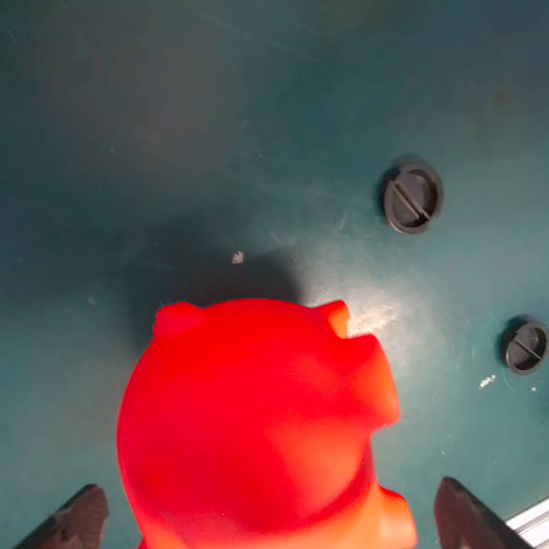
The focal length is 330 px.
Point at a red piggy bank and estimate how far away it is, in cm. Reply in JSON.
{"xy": [257, 402], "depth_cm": 10.1}
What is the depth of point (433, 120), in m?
0.178
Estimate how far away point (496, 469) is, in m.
0.250
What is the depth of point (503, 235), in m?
0.204
